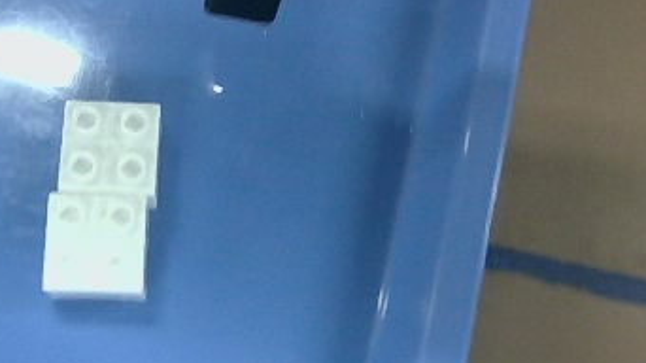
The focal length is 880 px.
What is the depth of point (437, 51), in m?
0.317
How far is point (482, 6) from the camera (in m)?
0.296
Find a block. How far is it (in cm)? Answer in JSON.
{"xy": [93, 259], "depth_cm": 27.8}
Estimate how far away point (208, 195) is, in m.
0.305
